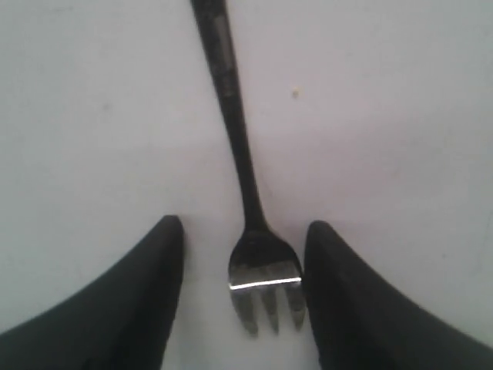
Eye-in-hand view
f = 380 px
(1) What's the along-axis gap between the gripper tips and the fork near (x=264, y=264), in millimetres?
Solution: 10 millimetres
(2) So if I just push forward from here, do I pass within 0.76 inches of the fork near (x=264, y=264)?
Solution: Yep
